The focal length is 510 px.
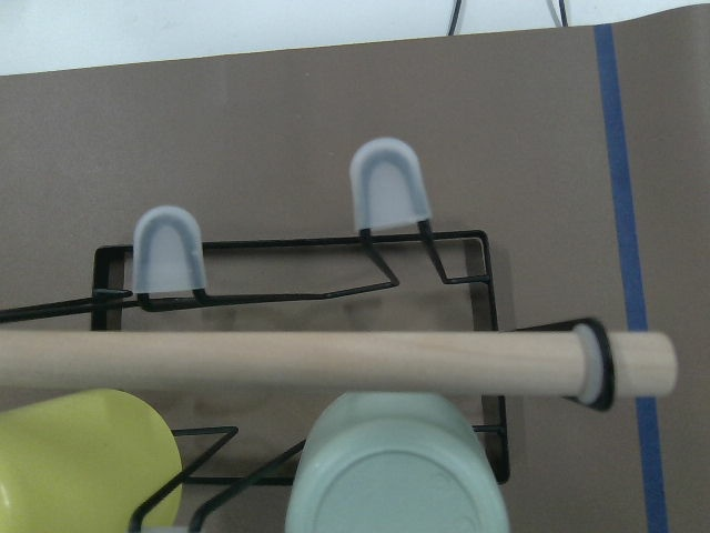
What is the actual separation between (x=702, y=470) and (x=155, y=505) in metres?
0.27

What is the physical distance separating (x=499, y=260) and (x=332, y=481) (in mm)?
192

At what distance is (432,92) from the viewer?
0.31m

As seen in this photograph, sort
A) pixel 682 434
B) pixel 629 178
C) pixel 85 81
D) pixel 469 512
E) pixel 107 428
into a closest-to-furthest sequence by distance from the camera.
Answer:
pixel 469 512
pixel 107 428
pixel 682 434
pixel 629 178
pixel 85 81

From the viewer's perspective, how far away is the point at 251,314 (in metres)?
0.30

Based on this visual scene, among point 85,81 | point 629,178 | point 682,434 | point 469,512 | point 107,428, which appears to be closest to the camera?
point 469,512

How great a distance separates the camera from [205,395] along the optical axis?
0.976 ft

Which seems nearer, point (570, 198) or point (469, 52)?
point (570, 198)

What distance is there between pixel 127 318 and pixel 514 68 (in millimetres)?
278

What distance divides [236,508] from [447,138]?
0.24m

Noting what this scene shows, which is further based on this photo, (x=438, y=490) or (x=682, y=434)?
(x=682, y=434)

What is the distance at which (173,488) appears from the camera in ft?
0.67

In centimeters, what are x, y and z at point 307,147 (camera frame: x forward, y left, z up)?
(31.6, 2.9, 7.5)

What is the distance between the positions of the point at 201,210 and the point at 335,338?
0.23 m

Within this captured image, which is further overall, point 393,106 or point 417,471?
point 393,106

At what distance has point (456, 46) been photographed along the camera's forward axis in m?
0.32

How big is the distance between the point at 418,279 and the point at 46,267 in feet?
0.76

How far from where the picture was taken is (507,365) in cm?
11.2

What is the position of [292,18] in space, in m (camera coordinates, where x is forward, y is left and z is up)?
(0.440, 0.054, 0.214)

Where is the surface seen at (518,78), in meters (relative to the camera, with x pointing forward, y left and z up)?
(0.309, -0.098, 0.114)

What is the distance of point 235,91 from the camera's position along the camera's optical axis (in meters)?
0.33

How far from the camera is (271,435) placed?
0.29 metres

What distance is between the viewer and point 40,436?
15.7 cm
